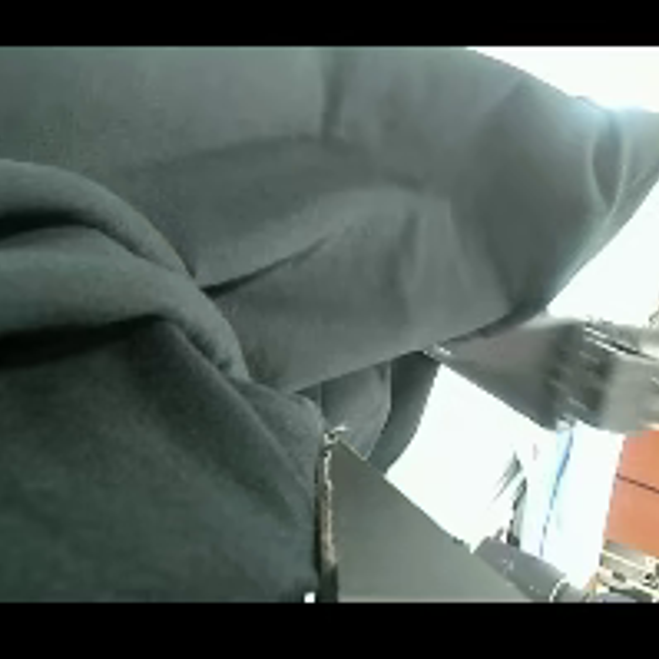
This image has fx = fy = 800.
Q: How far away does pixel [508, 435] sit from the point where this was shot (cm)?
A: ~64.0 cm
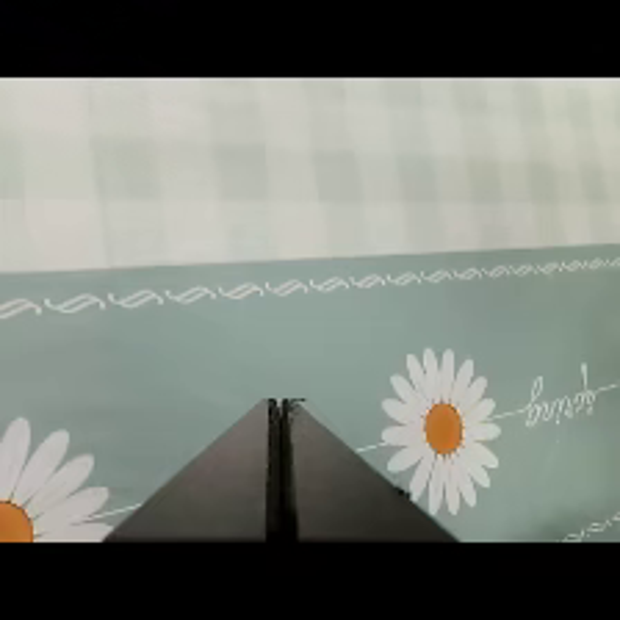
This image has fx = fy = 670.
Q: How far away does pixel [148, 244] sit from the point where this was shot (cm)?
A: ~38.8 cm
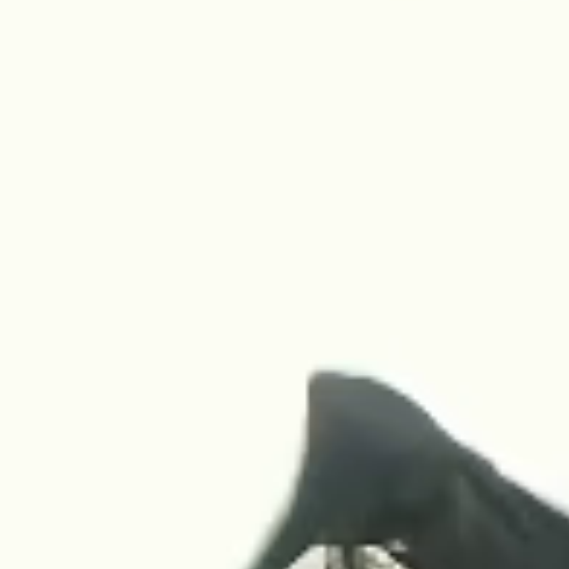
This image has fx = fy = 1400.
Q: How far away does pixel [119, 432] sit from the point where this was shot (cm)?
A: ~56.9 cm
